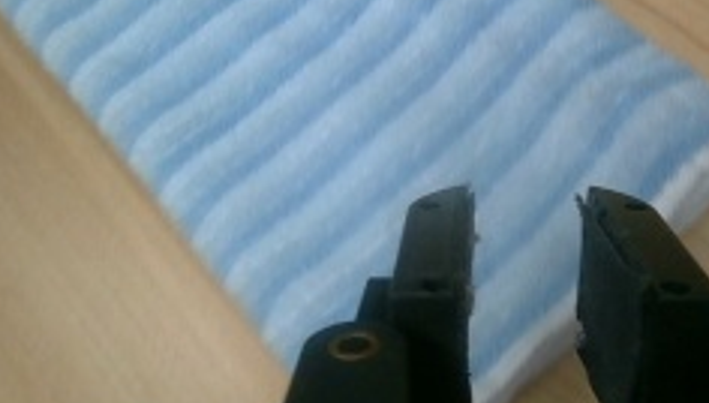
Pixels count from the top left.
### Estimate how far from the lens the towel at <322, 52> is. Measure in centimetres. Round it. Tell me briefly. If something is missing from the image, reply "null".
About 23 cm from the camera.

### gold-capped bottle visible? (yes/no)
No.

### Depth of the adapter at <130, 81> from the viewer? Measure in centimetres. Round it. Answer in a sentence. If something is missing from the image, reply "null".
null

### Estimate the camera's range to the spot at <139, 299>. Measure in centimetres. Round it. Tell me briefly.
Depth: 22 cm.

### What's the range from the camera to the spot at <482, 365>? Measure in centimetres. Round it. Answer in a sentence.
It's about 17 cm away.

